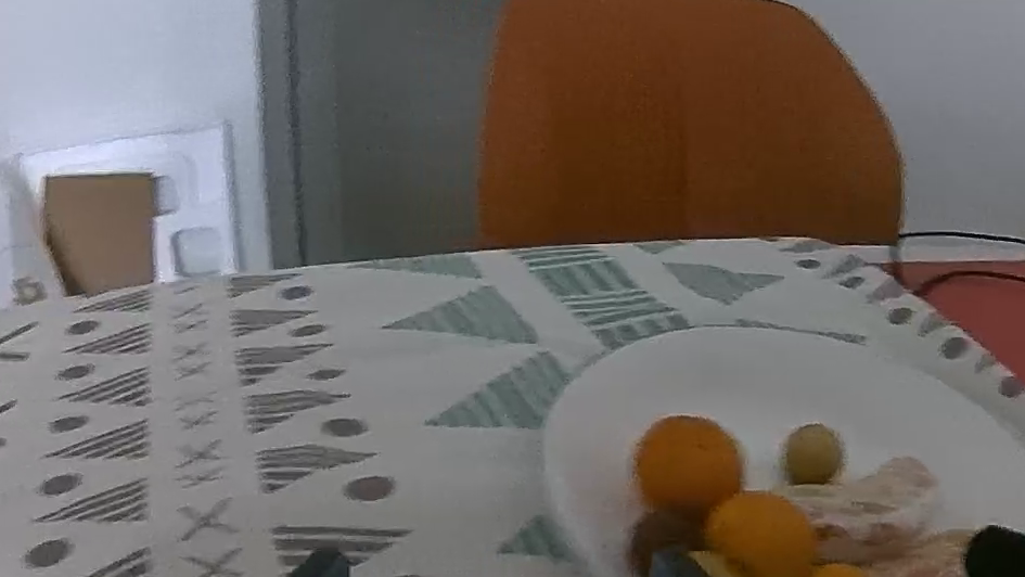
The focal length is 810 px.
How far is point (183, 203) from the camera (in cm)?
154.4
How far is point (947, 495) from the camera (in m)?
0.298
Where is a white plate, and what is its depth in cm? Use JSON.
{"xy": [761, 385], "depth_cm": 34.5}
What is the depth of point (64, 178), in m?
1.421
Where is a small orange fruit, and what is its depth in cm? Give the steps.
Location: (683, 463)
Edges: (633, 465), (741, 465)
Size in pixels = 741 - 633 = 108 px
True size ≈ 3.9 cm
Distance from the camera = focal length · true size / size in pixels = 810 · 3.9 / 108 = 29.2 cm
